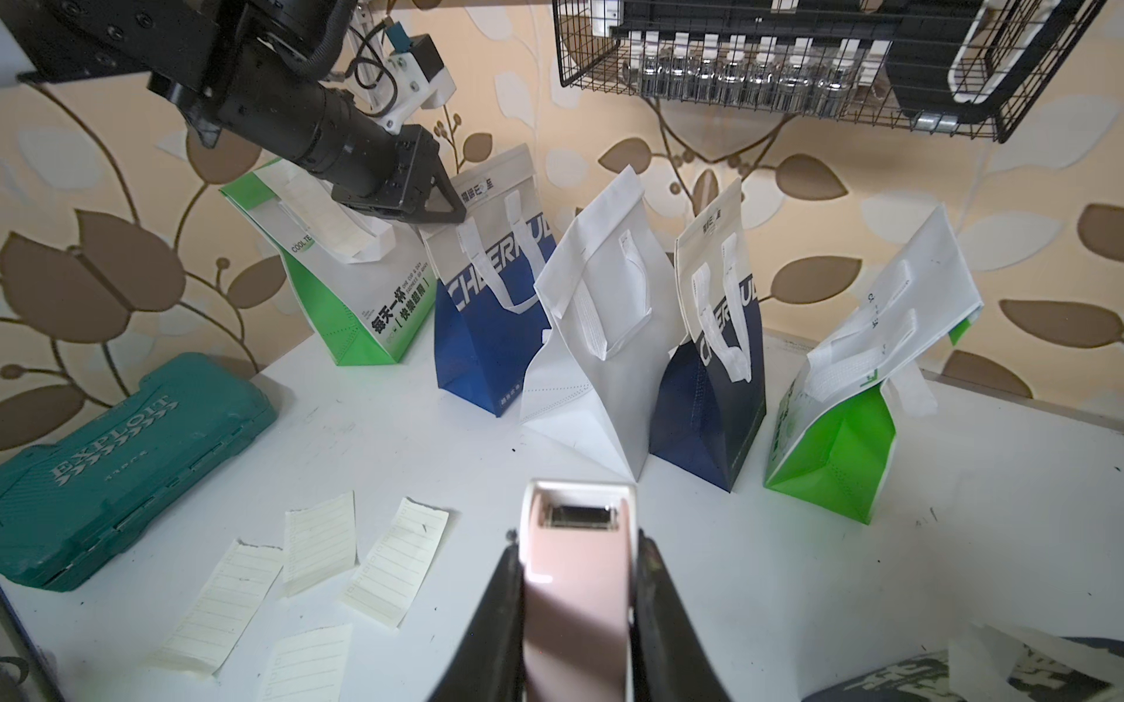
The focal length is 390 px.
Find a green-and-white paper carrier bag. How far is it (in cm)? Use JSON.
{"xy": [833, 440], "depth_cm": 36.4}
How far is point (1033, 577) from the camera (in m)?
0.362
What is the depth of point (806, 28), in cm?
30.2
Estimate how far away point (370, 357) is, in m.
0.612
